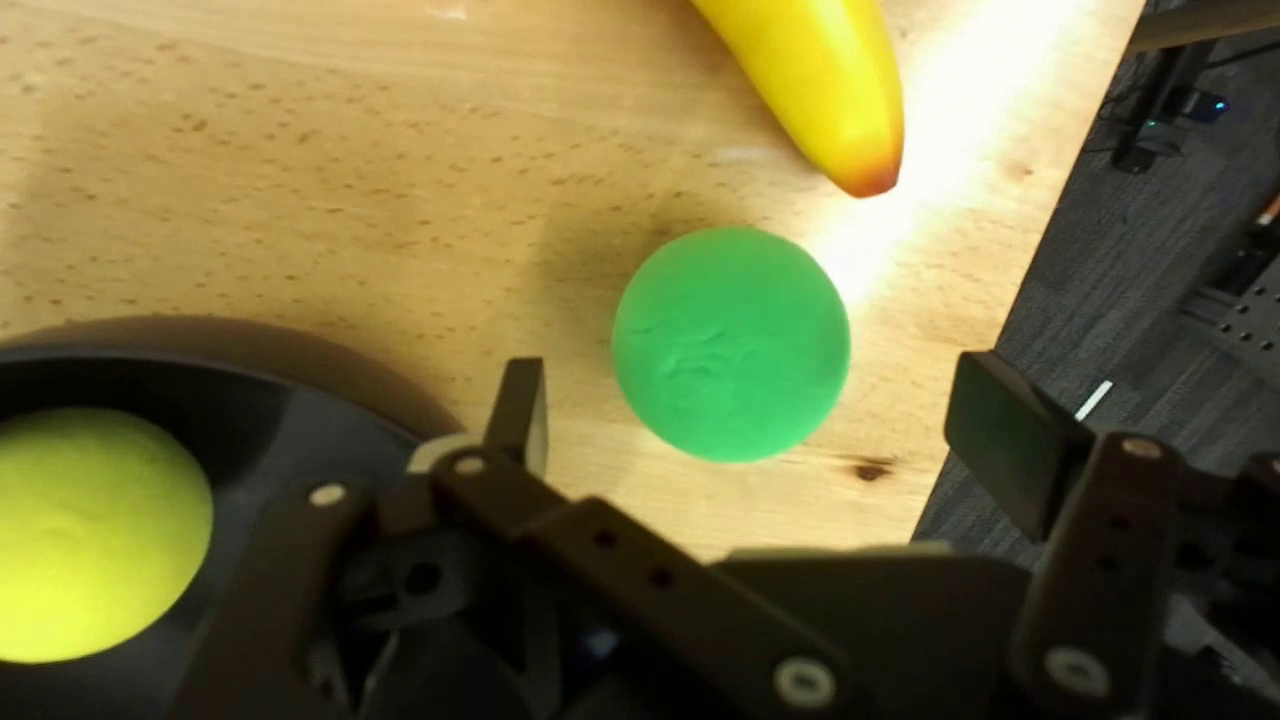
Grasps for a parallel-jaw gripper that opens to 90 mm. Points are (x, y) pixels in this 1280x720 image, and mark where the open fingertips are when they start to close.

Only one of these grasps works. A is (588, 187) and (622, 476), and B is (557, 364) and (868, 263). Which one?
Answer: B

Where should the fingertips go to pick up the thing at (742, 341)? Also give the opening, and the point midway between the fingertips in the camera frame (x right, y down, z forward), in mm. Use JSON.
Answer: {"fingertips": [[587, 408], [849, 243]], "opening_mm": 81, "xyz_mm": [18, -6, 192]}

